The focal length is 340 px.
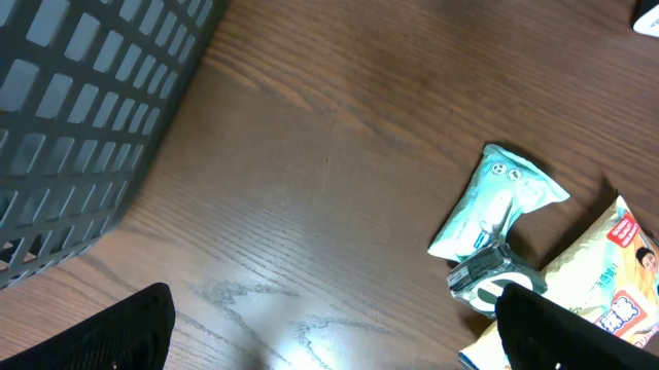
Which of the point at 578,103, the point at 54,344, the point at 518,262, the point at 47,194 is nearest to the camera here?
the point at 54,344

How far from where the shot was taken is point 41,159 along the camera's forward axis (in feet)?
0.612

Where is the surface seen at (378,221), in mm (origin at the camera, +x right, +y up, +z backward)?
(48, -36, -342)

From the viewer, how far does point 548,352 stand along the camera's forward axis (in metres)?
0.069

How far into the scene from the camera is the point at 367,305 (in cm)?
34.4

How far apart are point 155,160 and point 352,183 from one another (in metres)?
0.204

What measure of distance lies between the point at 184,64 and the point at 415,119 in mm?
227

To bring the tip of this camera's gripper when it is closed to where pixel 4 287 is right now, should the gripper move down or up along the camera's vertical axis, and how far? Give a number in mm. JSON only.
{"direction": "down", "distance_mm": 33}

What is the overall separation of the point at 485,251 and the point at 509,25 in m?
0.228

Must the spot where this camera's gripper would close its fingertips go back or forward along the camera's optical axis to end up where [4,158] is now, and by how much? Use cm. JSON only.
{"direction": "forward", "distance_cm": 6.7}

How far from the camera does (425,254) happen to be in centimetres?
34.2

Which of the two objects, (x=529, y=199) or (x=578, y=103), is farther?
(x=578, y=103)

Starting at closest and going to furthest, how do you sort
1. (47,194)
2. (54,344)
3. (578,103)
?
(54,344)
(47,194)
(578,103)

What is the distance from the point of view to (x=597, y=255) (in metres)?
0.292

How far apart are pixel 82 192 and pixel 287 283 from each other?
196mm

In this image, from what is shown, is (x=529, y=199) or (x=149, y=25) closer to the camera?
(x=149, y=25)

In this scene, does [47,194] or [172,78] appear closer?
[47,194]

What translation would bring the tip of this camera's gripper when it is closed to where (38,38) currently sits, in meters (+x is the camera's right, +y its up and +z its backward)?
(-0.131, 0.100, -0.054)

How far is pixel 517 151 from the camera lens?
13.29 inches

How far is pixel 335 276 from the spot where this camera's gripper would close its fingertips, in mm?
256

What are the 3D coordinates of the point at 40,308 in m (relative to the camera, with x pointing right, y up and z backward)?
(-0.307, -0.130, -0.349)

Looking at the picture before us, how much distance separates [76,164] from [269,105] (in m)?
0.174

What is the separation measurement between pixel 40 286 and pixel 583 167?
0.576 meters

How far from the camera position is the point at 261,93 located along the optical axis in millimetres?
339

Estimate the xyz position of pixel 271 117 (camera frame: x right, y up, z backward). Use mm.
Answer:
(-61, 70, -340)

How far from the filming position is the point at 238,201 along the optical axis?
0.343m

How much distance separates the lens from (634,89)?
33.4cm
